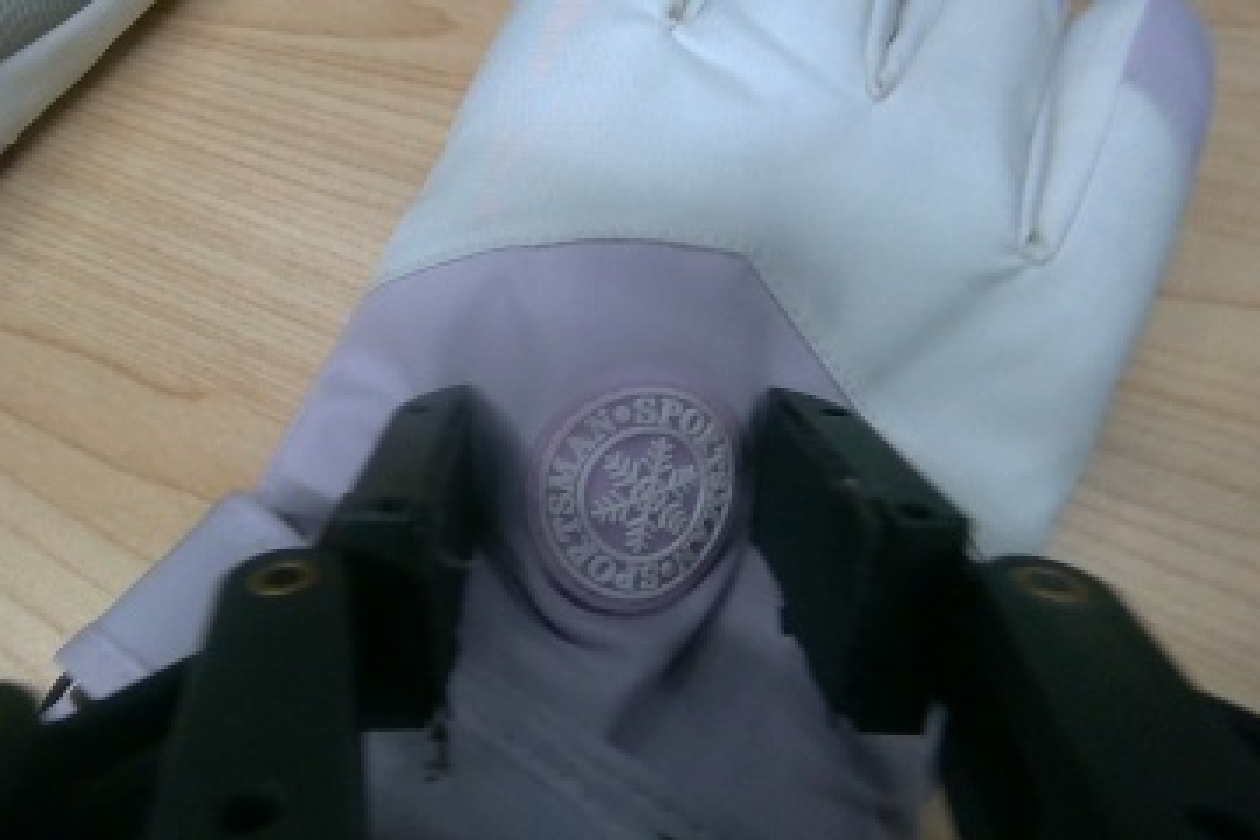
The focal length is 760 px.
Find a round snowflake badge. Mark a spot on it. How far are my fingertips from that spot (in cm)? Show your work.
Where the fingertips would meet: at (601, 463), depth ≈ 11.2 cm
Round snowflake badge: at (638, 460), depth ≈ 9.2 cm
Forward = object depth - fingertip depth = 9.2 - 11.2 = -2.0 cm
Right of the fingertips ≈ 0.3 cm
Down from the fingertips ≈ -0.2 cm
Distance = √(forward² + right² + down²) = √((-2.0)² + 0.3² + (-0.2)²) = 2.0 cm
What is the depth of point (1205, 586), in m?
0.11
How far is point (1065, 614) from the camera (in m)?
0.06
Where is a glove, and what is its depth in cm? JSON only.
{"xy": [834, 201], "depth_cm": 9.7}
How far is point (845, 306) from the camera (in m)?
0.10
